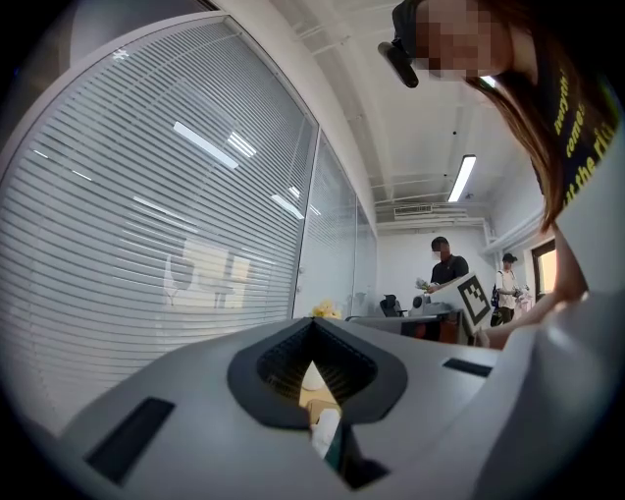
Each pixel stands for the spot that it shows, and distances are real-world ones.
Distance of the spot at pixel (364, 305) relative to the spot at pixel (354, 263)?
0.878 m
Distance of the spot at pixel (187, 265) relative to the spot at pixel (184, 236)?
0.083 m
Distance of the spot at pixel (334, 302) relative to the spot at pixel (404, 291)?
2.843 m
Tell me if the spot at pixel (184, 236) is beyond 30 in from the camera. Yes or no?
no
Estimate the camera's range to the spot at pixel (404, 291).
3.074 m
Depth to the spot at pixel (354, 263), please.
1.623 m
